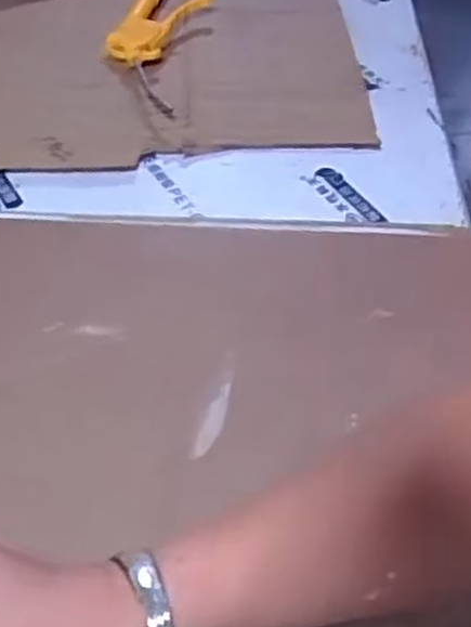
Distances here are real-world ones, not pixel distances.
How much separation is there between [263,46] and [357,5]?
0.150m

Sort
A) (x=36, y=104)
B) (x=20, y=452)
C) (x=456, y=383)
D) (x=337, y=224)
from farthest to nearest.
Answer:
(x=36, y=104) > (x=337, y=224) > (x=456, y=383) > (x=20, y=452)

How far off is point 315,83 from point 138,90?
0.581 feet

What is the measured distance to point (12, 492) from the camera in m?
0.486

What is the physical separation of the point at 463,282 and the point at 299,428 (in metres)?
0.170

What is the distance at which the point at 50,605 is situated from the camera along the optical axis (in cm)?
28.9

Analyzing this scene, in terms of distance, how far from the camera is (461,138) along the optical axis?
7.626ft

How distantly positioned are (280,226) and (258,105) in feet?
0.556

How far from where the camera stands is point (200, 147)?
0.703 meters

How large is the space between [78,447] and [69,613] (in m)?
0.216

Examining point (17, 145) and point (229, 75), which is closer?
point (17, 145)

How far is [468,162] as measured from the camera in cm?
229.1

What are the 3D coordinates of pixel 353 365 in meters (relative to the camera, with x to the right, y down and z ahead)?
(0.081, 0.035, 0.555)

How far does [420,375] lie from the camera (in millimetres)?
550

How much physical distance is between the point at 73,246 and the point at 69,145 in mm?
145

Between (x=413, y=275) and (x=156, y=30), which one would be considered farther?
(x=156, y=30)

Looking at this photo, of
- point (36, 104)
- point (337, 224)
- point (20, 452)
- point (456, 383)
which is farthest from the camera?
point (36, 104)

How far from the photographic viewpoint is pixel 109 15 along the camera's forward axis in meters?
0.834

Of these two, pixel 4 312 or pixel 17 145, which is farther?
pixel 17 145

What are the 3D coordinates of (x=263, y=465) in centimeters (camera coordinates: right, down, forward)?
(1.8, 9.3, 51.3)

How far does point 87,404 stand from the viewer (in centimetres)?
51.6

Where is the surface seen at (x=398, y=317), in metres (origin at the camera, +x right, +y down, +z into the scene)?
(0.116, 0.003, 0.570)

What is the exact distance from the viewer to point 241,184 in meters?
0.676
